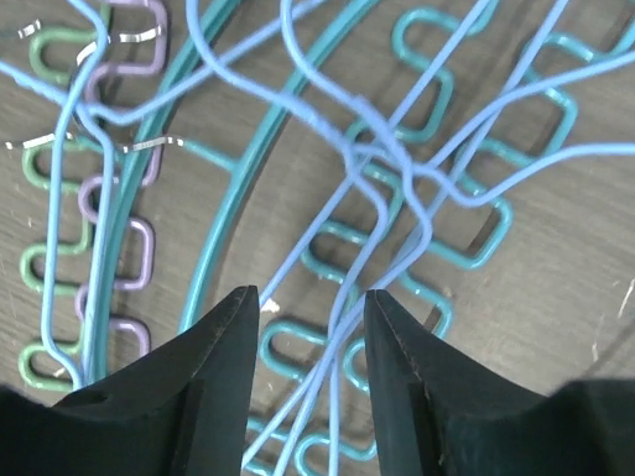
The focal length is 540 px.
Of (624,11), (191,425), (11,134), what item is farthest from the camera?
(11,134)

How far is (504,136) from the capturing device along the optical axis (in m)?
0.220

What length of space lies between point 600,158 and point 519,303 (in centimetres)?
6.8

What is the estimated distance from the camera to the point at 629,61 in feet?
0.681

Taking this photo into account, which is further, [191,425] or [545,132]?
[545,132]

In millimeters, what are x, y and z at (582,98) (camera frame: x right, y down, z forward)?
(107, -57, 215)

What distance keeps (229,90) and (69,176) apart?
82 millimetres

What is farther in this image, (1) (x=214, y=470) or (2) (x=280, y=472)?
(2) (x=280, y=472)

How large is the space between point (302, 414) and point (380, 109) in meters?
0.136

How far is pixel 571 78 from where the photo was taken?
20.9cm

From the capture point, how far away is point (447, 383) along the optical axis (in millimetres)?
80

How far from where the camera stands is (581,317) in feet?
0.741

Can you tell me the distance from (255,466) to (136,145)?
0.153 metres

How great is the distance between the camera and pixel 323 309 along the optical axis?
9.31 inches

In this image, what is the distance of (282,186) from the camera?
0.760ft

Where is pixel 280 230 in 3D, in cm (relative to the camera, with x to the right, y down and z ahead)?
(-1.6, -0.3, 23.4)

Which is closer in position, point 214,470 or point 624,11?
point 214,470

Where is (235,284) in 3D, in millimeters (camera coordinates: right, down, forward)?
(-36, 21, 239)

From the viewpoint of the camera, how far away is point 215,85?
0.752 ft

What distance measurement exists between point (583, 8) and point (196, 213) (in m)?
0.180

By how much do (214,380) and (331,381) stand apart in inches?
6.01

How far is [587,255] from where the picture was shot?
22.2cm

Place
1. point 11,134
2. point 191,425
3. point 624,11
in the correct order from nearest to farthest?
point 191,425 → point 624,11 → point 11,134
